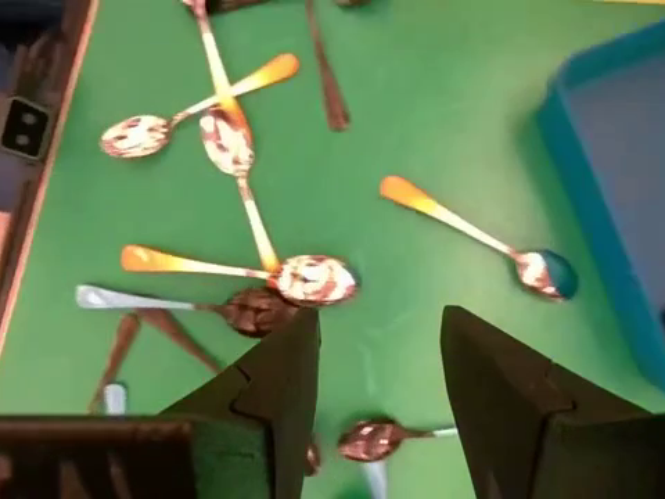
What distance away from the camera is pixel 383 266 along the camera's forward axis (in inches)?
14.47

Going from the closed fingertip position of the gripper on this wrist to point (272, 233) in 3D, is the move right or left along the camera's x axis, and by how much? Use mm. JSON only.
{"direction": "left", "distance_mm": 60}

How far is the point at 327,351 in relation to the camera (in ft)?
1.21

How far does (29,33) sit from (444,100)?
0.37 metres

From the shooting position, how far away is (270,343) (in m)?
0.08

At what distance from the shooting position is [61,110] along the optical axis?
39.2 centimetres

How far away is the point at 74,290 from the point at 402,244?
0.29 metres

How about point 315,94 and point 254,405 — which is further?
point 315,94

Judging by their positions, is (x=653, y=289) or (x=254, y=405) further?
(x=653, y=289)

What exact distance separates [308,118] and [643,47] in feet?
0.83

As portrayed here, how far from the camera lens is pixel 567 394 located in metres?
0.07

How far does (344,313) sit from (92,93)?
29.2 centimetres

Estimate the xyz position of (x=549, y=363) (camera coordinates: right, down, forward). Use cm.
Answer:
(3.7, 1.9, 7.6)

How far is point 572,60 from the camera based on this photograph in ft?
0.98

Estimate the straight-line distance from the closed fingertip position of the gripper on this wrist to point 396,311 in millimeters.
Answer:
262

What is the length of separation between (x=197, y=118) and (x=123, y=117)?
0.07 meters

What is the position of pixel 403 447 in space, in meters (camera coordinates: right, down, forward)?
(0.058, 0.159, 0.361)

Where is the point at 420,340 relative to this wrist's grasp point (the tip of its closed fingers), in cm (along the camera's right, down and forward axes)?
(6.1, 5.4, 25.4)

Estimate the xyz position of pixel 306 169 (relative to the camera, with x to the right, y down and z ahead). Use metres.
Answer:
(-0.021, -0.066, 0.372)

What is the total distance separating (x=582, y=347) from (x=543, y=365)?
32.7 cm

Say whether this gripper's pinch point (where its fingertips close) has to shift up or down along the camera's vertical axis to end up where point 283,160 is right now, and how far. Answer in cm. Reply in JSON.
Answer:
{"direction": "up", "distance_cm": 9.3}

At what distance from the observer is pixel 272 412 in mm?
59

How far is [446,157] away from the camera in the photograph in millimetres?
362

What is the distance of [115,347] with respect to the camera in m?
0.39
